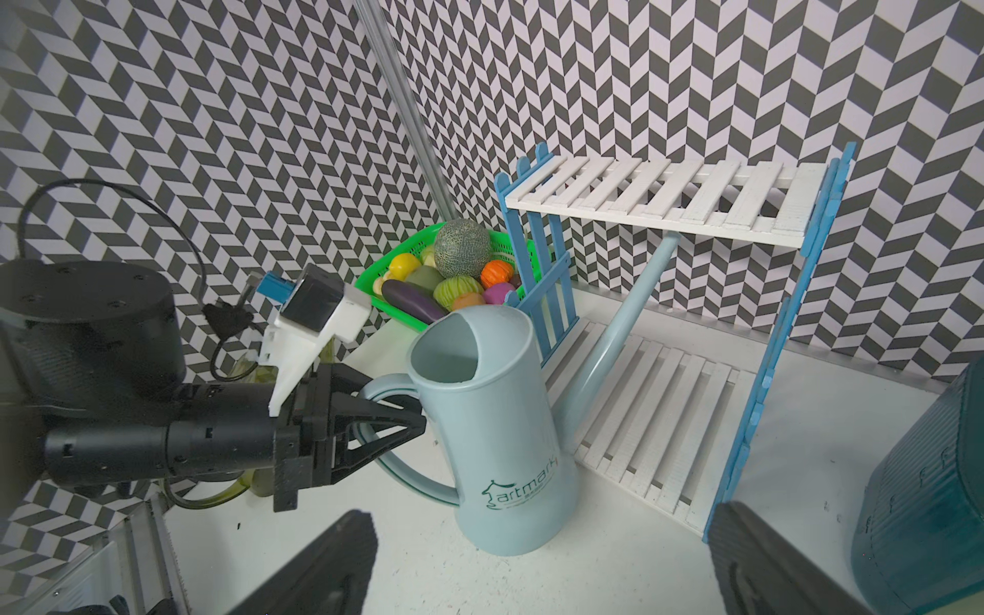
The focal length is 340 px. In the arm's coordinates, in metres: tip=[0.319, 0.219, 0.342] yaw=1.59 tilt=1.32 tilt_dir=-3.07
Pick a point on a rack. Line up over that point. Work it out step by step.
Rack: pixel (664, 436)
Where the gripper would land: below the picture
Error right in the picture ≈ 0.127 m
Error up in the picture ≈ 0.193 m
Picture right, in the arm's axes = (cos(yaw), sin(yaw)) = (cos(1.59), sin(1.59)) = (-0.019, 1.000)
Picture up, in the arm's axes = (-sin(yaw), cos(yaw)) = (-1.000, -0.019)
Move = error right * picture right + error up * picture up = 0.127 * (-0.019, 1.000) + 0.193 * (-1.000, -0.019) = (-0.195, 0.123) m
Goal = tip + move = (0.319, 0.219) + (-0.195, 0.123) = (0.124, 0.342) m
Distance to move = sqrt((-0.195)^2 + 0.123^2) = 0.231 m
Lined up to begin with (within 0.02 m)? 0.231 >= 0.02, so no
